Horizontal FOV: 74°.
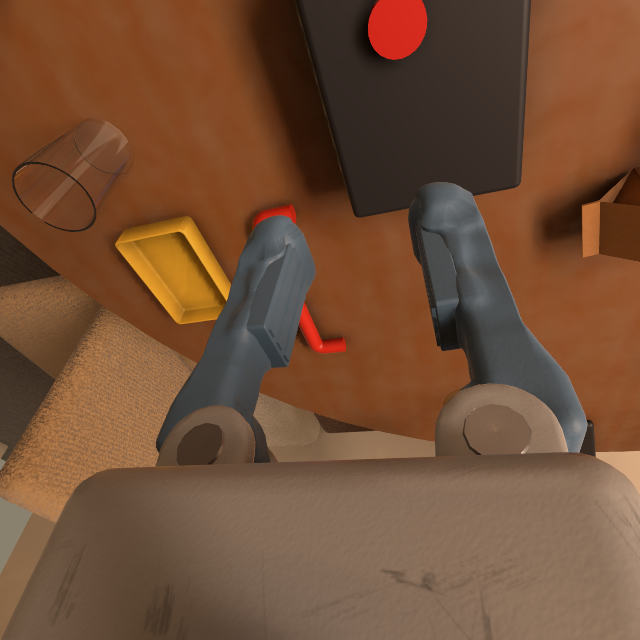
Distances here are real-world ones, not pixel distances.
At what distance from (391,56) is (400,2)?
0.028 m

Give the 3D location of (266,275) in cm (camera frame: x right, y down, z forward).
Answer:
(-1.4, -1.1, 10.7)

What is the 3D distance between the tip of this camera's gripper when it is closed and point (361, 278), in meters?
0.394

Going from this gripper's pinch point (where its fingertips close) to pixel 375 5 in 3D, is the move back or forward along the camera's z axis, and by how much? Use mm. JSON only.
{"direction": "forward", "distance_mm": 133}

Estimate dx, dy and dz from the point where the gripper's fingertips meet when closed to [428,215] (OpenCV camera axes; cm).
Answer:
(1.5, -0.1, -2.0)

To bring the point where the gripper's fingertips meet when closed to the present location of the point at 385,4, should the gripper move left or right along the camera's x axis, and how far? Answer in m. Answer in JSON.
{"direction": "right", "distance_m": 0.028}

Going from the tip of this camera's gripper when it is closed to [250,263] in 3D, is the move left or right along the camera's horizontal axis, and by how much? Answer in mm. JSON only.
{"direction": "left", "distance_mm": 30}

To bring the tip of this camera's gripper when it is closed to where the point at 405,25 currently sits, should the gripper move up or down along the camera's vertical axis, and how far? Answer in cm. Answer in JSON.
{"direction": "up", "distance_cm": 15.7}

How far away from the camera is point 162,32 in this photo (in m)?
0.336

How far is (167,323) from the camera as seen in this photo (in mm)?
611

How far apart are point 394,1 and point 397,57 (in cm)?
3.0

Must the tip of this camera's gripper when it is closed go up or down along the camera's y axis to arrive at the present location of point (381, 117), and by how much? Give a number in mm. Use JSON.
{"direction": "up", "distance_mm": 125}

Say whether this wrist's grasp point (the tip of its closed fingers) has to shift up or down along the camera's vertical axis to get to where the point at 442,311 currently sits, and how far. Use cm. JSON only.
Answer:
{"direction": "down", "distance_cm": 2.2}

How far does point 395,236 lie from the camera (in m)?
0.461

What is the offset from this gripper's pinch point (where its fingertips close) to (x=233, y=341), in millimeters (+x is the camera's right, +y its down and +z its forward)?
(-31, 29, -25)

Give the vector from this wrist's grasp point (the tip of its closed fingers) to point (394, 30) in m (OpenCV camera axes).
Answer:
(0.035, -0.156, 0.142)

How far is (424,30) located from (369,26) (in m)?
0.034

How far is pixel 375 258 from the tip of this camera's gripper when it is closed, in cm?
37.3

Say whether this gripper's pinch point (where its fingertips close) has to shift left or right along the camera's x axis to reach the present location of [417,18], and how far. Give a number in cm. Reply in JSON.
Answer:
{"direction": "right", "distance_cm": 4.8}

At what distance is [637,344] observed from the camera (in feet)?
1.811
